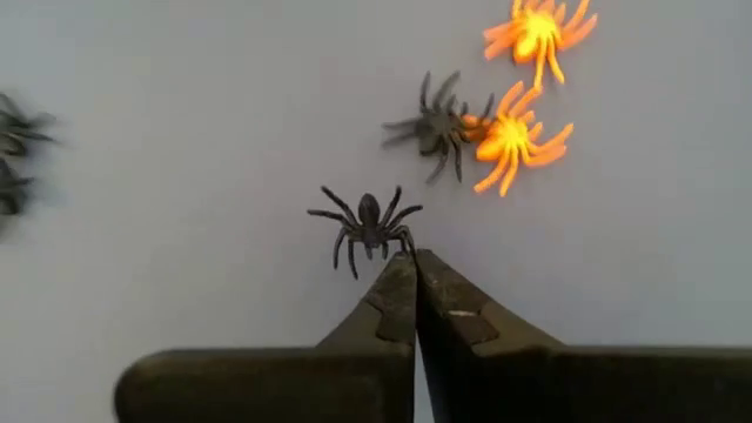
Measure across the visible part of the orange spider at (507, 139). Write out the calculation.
Physical size: about 2.1 cm
Opposite edges: (487, 119), (534, 167)
Apparent size = sqrt((534 - 487)^2 + (167 - 119)^2) = 67 px
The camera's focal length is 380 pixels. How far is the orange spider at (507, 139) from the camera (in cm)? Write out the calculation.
Distance from the camera = focal length * physical size / apparent size = 380 * 2.1 / 67 = 11.9 cm
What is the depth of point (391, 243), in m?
0.119
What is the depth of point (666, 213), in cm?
11.3
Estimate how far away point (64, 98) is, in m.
0.132
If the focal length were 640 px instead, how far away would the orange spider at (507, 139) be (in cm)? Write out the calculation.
Distance from the camera = focal length * physical size / apparent size = 640 * 2.1 / 67 = 20.1 cm
